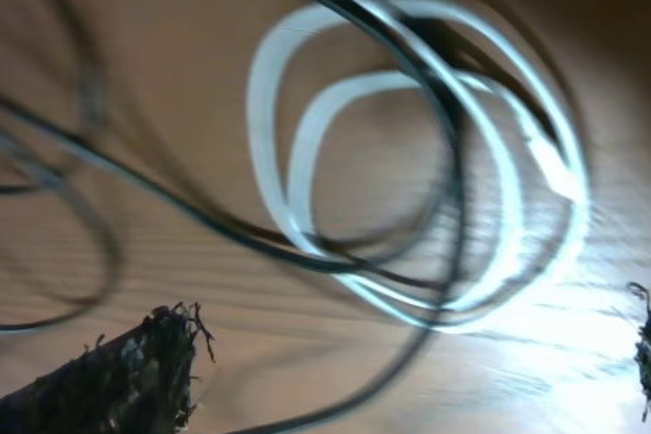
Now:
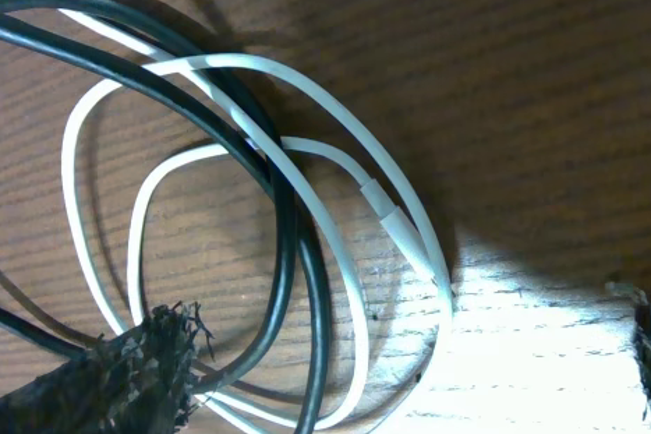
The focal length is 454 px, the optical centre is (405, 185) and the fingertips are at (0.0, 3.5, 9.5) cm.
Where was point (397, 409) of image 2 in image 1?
[515, 297]
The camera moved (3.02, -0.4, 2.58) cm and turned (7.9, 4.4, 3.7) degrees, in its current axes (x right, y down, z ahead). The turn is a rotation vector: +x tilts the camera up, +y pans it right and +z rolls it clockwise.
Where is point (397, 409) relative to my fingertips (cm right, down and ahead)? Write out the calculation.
Same point in image 1: (515, 297)
Lens distortion: small
With the camera's turn undone = (515, 297) rotated by (-7.9, -4.4, -3.7) degrees = (492, 357)
Disparity in x = 492 - 397 = 95 px
Pixels from centre = 492 - 405 = 87 px
Depth = (focal length * move right - pixels from centre * move ahead) / disparity = (454 * 3.02 - 87 * 2.58) / 95 = (1371.08 - 224.46) / 95 = 1146.62 / 95 = 12.1 cm
Right of the camera = (x - centre x) * depth / focal length = (397 - 405) * 12.1 / 454 = -0.2 cm
Down from the camera = (y - centre y) * depth / focal length = (409 - 185) * 12.1 / 454 = 6.0 cm
Offset = (right, down, depth) - fingertips = (-0.2, 6.0, 12.1) - (0.0, 3.5, 9.5) = (-0.2, 2.5, 2.6) cm
If I closed now, would that point be between the fingertips? no
